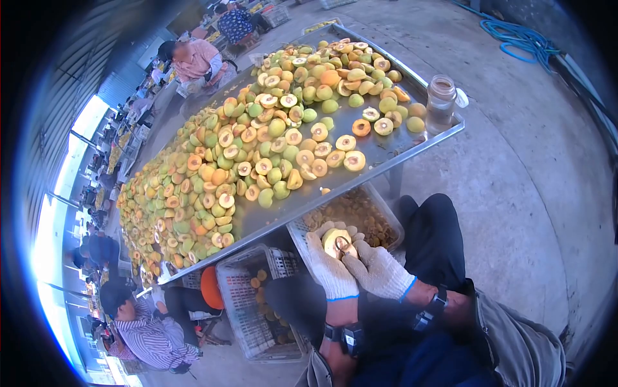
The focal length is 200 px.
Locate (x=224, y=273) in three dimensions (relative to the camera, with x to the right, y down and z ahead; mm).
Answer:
(-531, 383, 878)

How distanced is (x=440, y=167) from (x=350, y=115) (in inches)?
23.75

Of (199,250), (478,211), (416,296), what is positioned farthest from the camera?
(478,211)

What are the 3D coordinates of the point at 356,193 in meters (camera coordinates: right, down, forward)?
(0.141, -0.027, 0.946)

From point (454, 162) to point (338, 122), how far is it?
714 millimetres

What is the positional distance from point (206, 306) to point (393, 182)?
1392mm

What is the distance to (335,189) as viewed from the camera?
0.58 meters

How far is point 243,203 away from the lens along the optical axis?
29.87 inches

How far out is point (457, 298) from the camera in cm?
28.8

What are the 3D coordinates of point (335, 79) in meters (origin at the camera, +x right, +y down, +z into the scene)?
(0.031, -0.465, 0.669)

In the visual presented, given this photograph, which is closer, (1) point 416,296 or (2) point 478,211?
(1) point 416,296

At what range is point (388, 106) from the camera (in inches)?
23.50

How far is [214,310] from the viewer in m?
1.03

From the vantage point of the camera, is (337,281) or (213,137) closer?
(337,281)

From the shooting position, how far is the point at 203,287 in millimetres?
934

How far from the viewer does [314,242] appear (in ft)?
1.17

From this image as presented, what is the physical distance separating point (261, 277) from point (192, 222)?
50.9 centimetres

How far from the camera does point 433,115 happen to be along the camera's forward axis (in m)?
0.48

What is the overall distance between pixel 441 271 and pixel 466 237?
1.916 ft

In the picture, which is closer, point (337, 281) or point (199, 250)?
point (337, 281)

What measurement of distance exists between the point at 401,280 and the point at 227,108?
2.611 feet

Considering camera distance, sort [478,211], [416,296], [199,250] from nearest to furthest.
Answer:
[416,296], [199,250], [478,211]

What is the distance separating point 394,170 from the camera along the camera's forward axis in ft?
3.33
